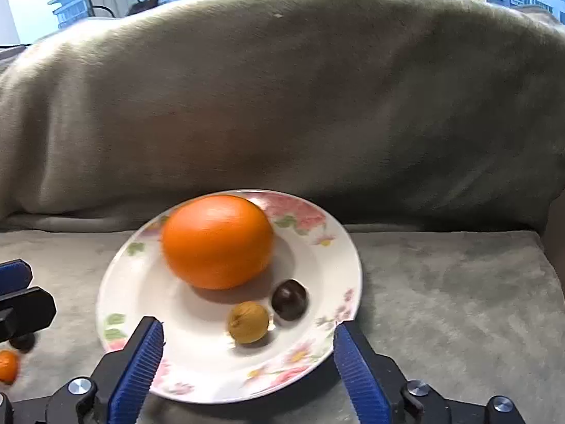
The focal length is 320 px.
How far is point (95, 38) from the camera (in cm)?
18.9
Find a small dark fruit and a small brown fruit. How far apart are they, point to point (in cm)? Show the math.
Small dark fruit: at (289, 299), depth ≈ 19.4 cm
Small brown fruit: at (248, 322), depth ≈ 18.3 cm
Difference across the image ≈ 2.8 cm
Depth difference = 19.4 − 18.3 = 1.1 cm
Total distance = √(difference across the image² + depth difference²) = √(2.8² + 1.1²) = 3.0 cm
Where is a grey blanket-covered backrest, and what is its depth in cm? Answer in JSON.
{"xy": [269, 98], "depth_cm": 20.1}
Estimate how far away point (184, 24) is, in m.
0.174
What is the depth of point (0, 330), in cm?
9.6
